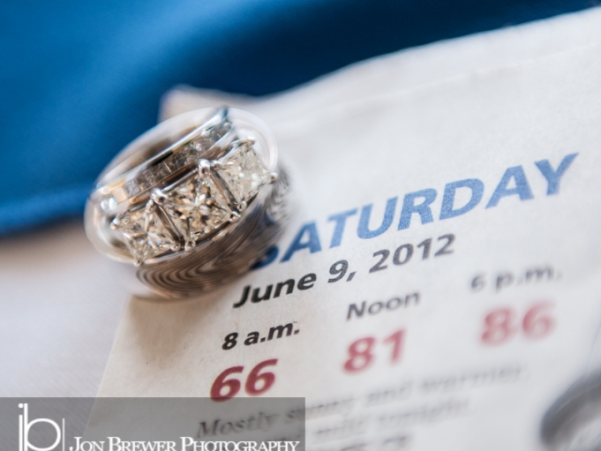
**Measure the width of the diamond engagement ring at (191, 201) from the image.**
Probably around 2.0 centimeters.

